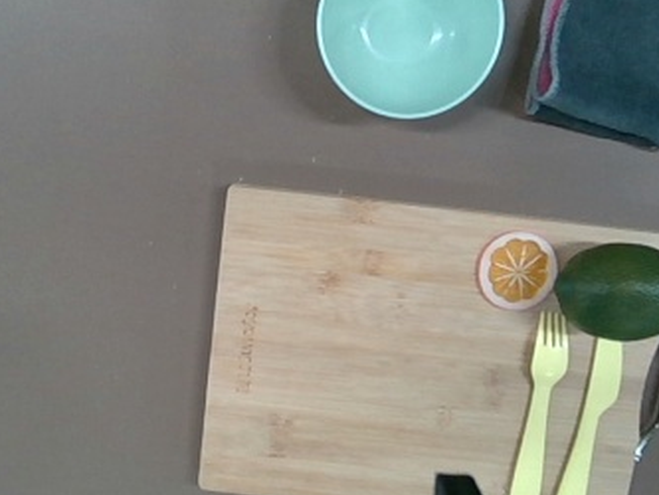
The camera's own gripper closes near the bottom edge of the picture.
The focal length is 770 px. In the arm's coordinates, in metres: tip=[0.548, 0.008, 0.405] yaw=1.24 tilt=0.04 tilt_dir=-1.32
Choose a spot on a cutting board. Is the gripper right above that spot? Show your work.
Cutting board: at (369, 377)
Going straight down, the gripper lands at: (265, 219)
Error right in the image ≈ 0.076 m
Error up in the image ≈ -0.120 m
Image right, in the arm's axes = (cos(yaw), sin(yaw)) = (cos(1.24), sin(1.24)) = (0.325, 0.946)
Image up, in the arm's axes = (-sin(yaw), cos(yaw)) = (-0.946, 0.325)
Move = error right × image right + error up × image up = 0.076 × (0.325, 0.946) + (-0.120) × (-0.946, 0.325) = (0.138, 0.033) m
Goal = tip + move = (0.548, 0.008) + (0.138, 0.033) = (0.686, 0.041) m
Length of the move = √(0.138² + 0.033²) = 0.142 m
Lined up (within 0.02 m)? 0.142 ≥ 0.02, so no
